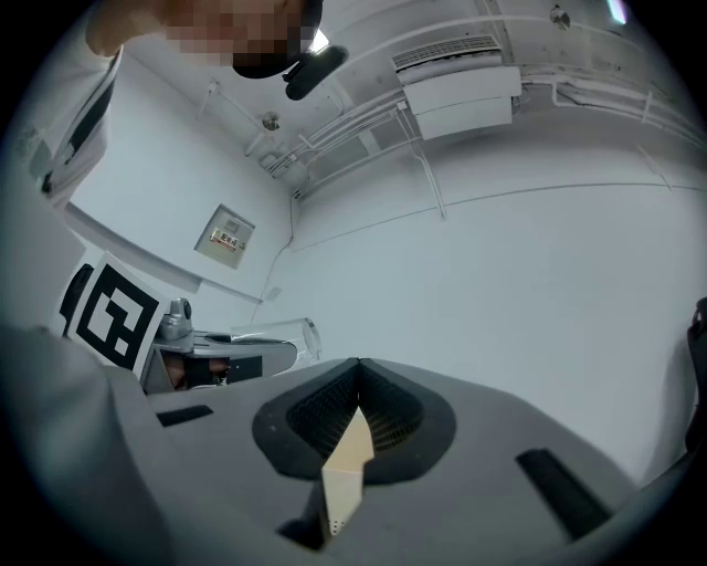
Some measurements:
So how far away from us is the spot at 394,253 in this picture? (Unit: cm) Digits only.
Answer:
115.3
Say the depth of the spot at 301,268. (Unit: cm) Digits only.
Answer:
169.9
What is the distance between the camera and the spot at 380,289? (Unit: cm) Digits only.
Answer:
110.7
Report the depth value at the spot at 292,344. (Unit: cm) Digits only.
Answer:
17.0
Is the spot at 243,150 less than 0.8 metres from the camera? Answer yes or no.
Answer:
No
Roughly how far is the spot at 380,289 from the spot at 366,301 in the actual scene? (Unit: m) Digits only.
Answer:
0.129
